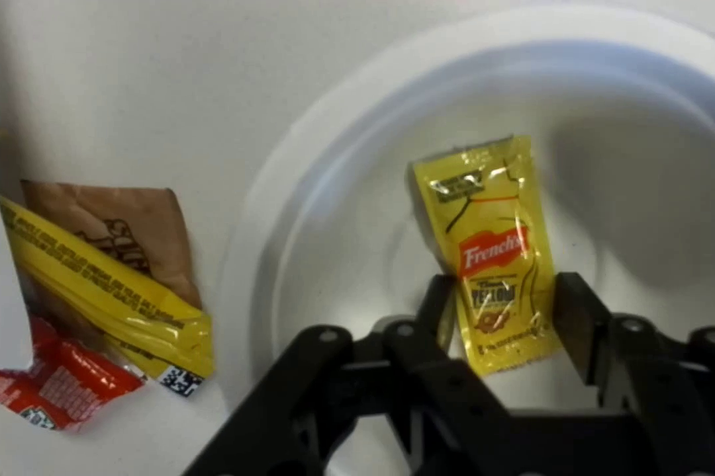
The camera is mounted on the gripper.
If the white bowl at (683, 157) swapped spots with whatever lies at the centre of the frame, would the white bowl at (683, 157) head left or right? Left
Is the strip of image to the left of the yellow mustard packet at (477, 184) wider than the strip to its right? Yes
